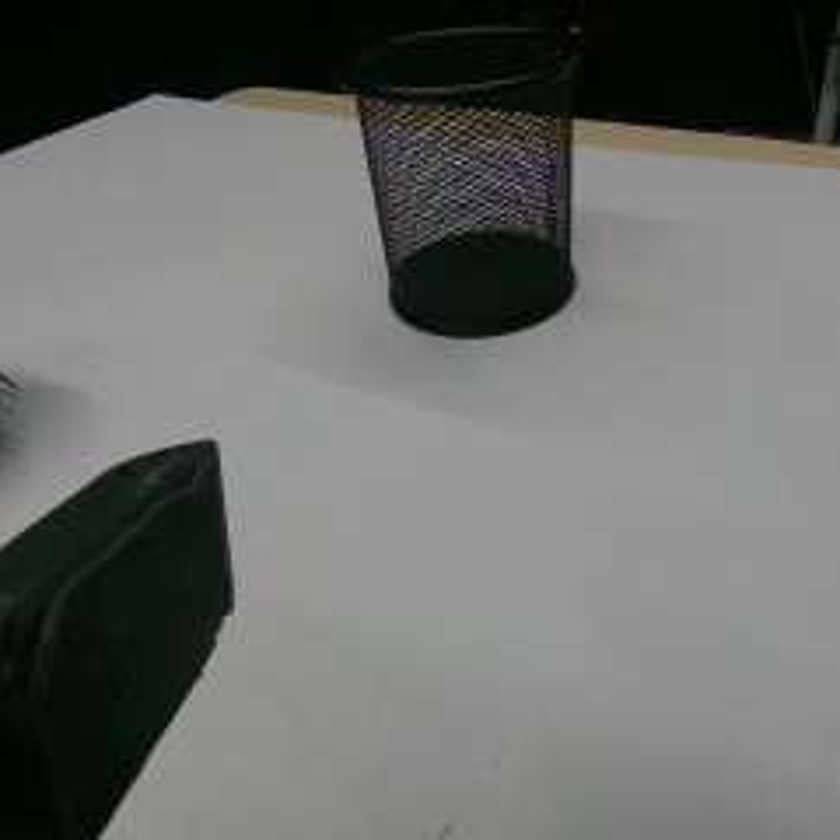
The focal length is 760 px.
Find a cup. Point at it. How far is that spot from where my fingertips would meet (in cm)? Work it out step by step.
Where the fingertips would meet: pixel (572, 462), depth ≈ 11.2 cm
Cup: pixel (460, 92), depth ≈ 24.7 cm
Ahead = object depth - fingertip depth = 24.7 - 11.2 = 13.5 cm
Right of the fingertips ≈ -2.6 cm
Down from the fingertips ≈ -11.3 cm
Distance = √(ahead² + right² + down²) = √(13.5² + (-2.6)² + (-11.3)²) = 17.8 cm
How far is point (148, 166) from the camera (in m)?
0.494
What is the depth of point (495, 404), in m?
0.279
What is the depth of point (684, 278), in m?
0.336
